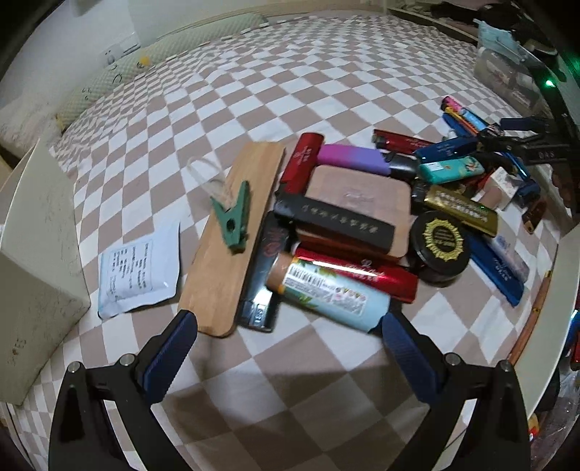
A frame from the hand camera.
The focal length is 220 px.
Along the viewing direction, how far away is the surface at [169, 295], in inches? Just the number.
5.4
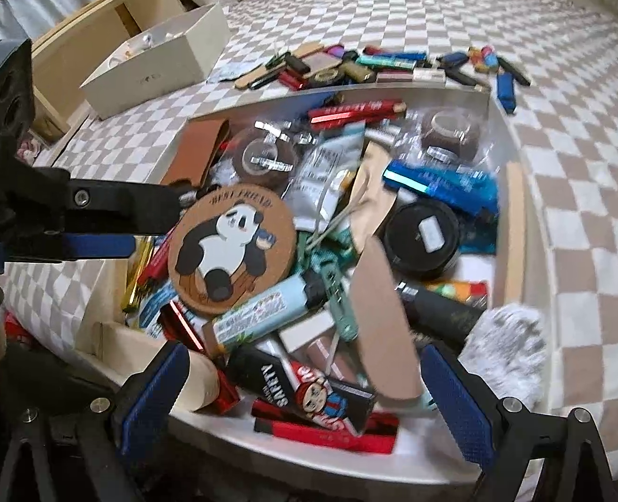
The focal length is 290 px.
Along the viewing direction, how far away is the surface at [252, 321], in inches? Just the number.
6.3
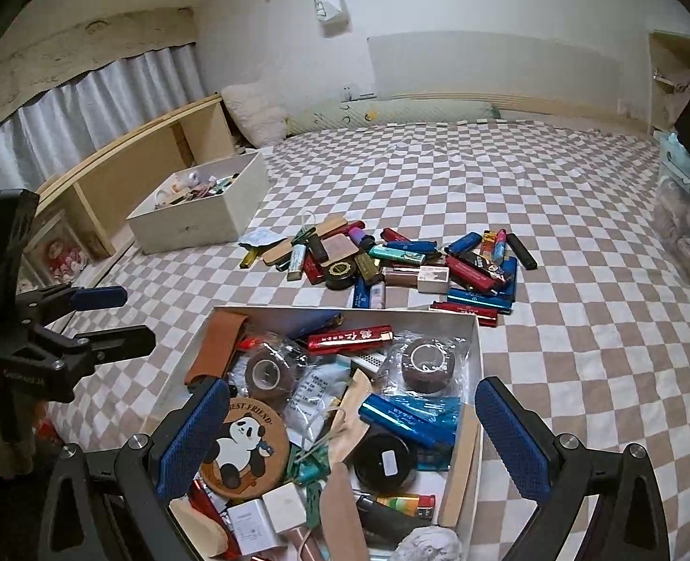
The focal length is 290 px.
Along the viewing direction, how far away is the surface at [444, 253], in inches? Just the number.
16.3
